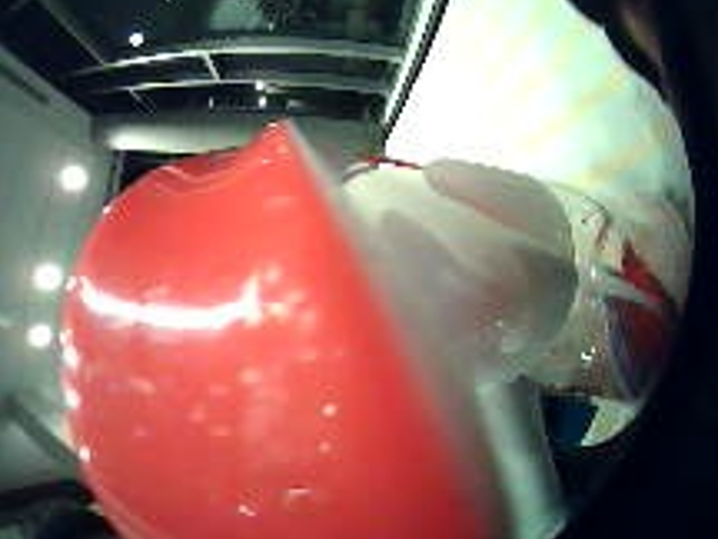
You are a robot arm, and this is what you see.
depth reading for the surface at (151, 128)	1.83 metres.
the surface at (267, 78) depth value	1.86 metres.
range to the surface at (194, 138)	2.03 metres.
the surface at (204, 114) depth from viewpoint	1.98 metres.
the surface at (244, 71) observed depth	1.78 metres.
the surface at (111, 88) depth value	1.34 metres.
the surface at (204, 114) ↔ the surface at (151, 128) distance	0.66 metres.
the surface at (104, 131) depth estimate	1.66 metres.
